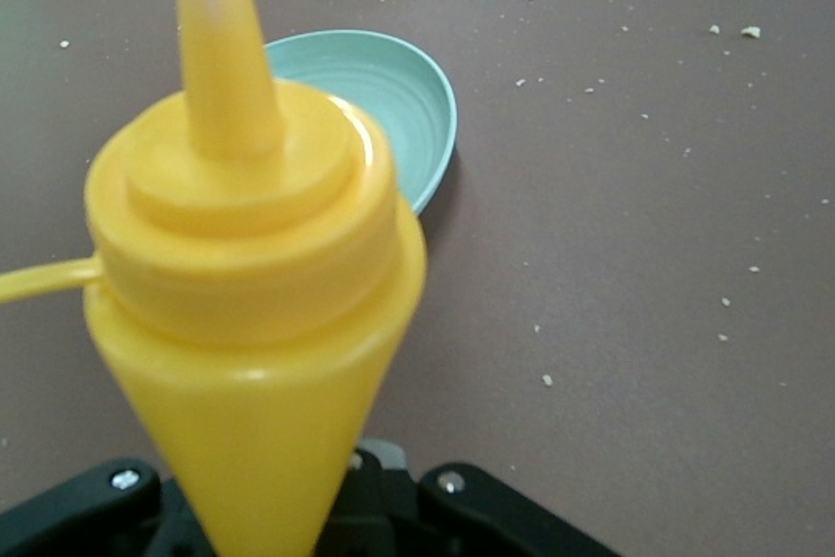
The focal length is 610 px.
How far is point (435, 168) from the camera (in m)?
0.307
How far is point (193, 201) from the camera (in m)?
0.067
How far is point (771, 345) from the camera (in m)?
0.225
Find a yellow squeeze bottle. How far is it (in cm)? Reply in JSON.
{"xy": [258, 237], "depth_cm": 6.8}
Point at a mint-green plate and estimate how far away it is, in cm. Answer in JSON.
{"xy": [372, 69], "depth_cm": 38.0}
